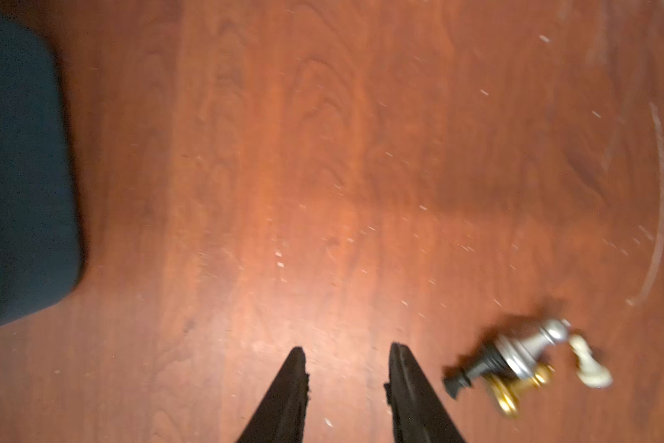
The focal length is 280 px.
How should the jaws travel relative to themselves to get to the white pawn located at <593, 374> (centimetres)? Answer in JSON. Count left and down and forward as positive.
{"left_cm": -14, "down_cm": 7, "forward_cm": 5}
